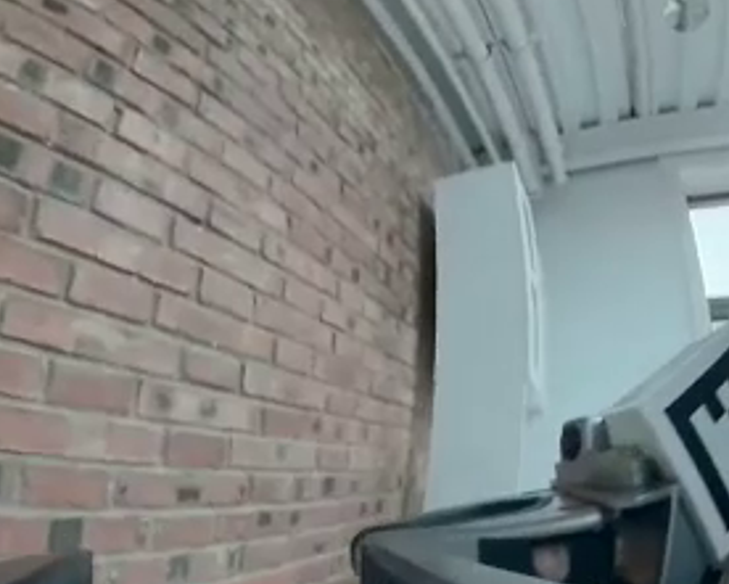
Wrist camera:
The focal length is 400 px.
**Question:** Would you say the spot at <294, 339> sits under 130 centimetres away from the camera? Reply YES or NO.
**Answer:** YES.

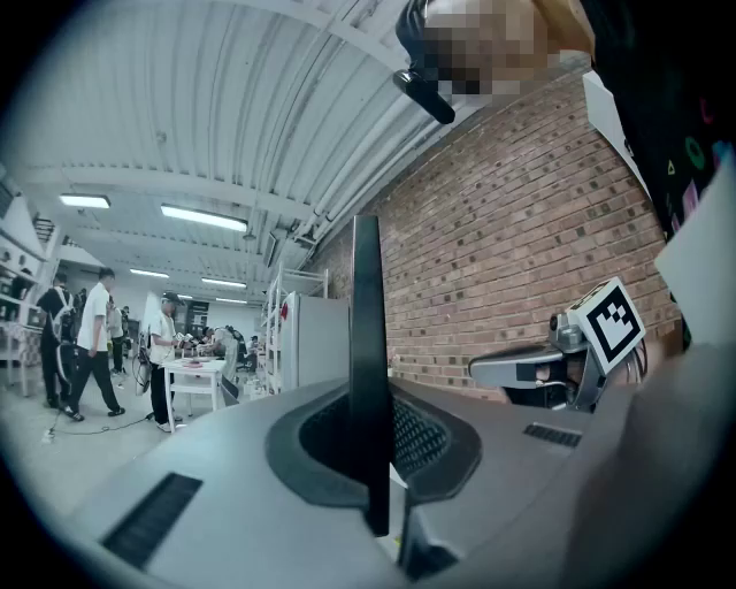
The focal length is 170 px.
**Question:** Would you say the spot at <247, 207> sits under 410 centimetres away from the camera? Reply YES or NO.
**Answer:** YES.

